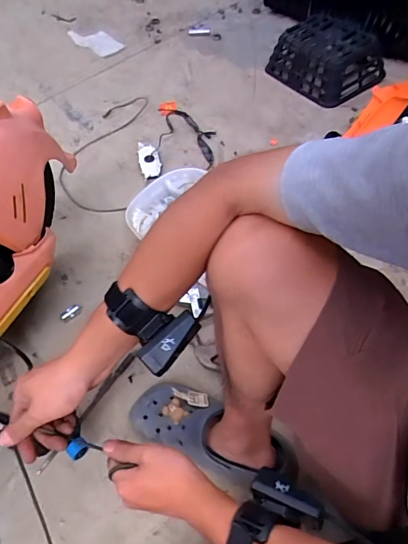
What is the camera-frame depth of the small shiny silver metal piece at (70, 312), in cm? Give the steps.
Edge pixels: (60, 320), (81, 306)
Physical size parallel to the image plane ≈ 5.1 cm
Apparent size = √((81 - 60)² + (320 - 306)²) = 25 px
Focal length ≈ 410 px
Distance = focal length · physical size / apparent size = 410 · 5.1 / 25 = 83.6 cm
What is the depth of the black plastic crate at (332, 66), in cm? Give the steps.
Edge pixels: (284, 31), (375, 85)
Physical size parallel to the image plane ≈ 34.0 cm
Apparent size = √((375 - 284)² + (85 - 31)²) = 106 px
Distance = focal length · physical size / apparent size = 410 · 34.0 / 106 = 131.5 cm
